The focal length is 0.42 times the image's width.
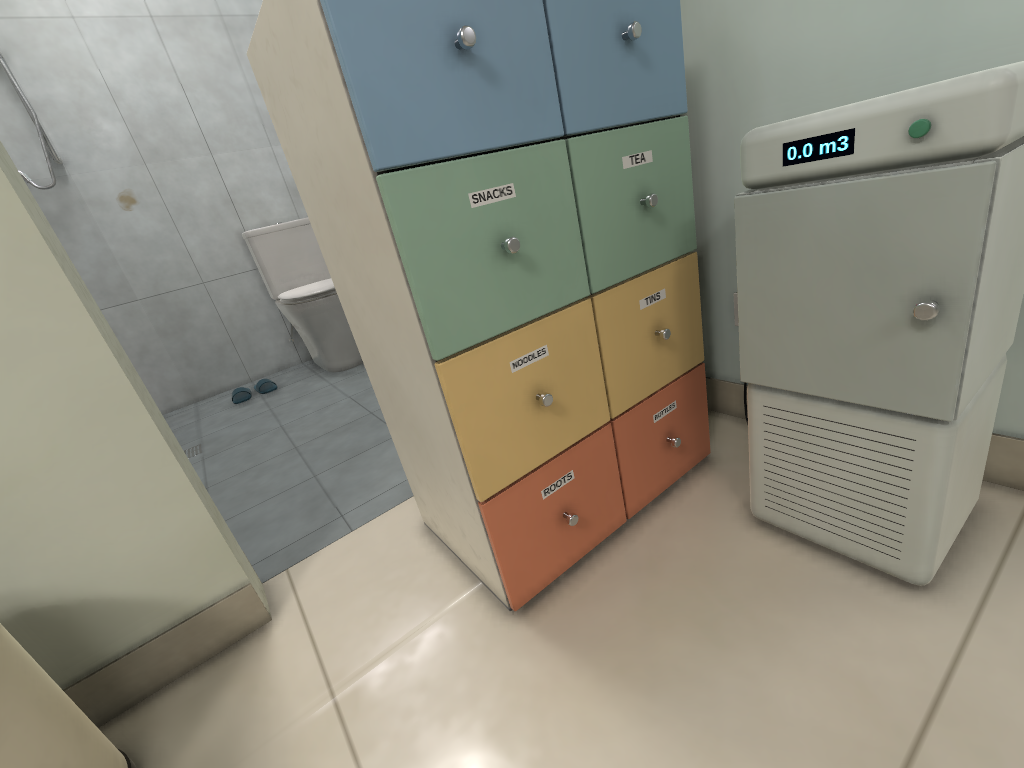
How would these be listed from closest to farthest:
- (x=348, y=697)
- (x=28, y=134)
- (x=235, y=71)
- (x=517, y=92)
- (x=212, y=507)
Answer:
(x=517, y=92) < (x=348, y=697) < (x=212, y=507) < (x=28, y=134) < (x=235, y=71)

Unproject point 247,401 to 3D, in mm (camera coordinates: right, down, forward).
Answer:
(-1371, 91, 2362)

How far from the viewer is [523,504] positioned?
0.759 m

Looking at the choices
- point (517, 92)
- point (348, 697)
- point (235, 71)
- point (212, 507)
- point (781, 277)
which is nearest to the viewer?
point (517, 92)

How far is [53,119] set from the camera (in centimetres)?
204.8

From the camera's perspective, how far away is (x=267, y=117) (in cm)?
250.5

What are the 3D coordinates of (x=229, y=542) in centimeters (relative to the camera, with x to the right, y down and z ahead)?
(-55.1, 30.9, 88.8)

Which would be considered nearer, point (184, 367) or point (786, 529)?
point (786, 529)

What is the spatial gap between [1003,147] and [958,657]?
625mm

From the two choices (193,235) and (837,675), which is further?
(193,235)

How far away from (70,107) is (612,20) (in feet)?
8.748

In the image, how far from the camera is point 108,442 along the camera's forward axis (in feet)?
2.393

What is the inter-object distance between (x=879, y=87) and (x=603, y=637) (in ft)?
3.297

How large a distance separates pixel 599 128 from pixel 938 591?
86.2cm

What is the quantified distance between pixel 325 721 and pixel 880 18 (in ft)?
4.601

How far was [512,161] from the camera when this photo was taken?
623 millimetres

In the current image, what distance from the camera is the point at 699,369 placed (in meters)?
0.985

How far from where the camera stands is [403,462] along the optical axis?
1011 millimetres

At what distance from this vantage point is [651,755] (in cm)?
57.3

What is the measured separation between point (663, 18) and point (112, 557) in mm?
1265

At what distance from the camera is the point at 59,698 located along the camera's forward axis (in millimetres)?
615

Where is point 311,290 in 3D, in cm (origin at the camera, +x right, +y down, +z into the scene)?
(-97.3, -45.4, 221.1)

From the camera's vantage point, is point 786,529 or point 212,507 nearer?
point 786,529
